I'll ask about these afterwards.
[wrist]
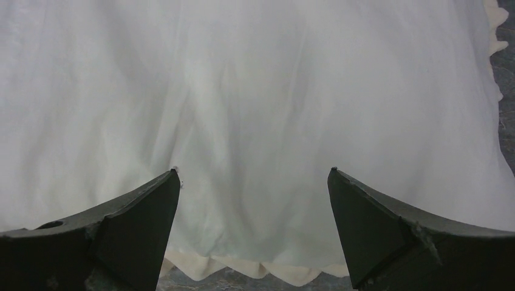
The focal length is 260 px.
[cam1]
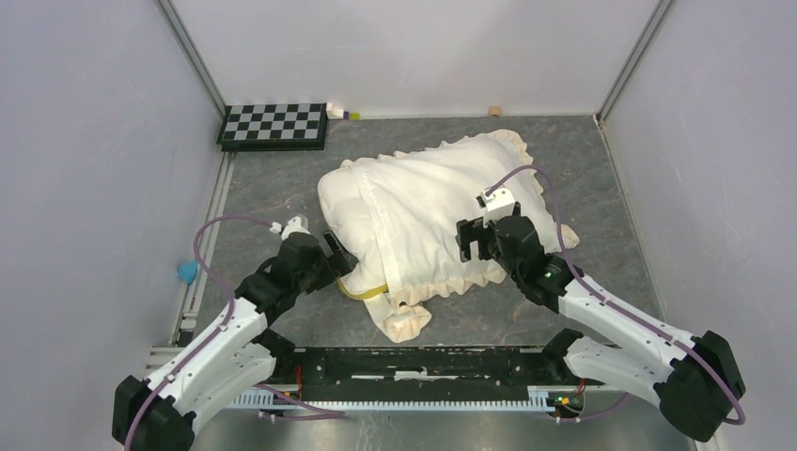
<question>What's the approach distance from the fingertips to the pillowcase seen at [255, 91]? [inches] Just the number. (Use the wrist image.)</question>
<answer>3.7</answer>
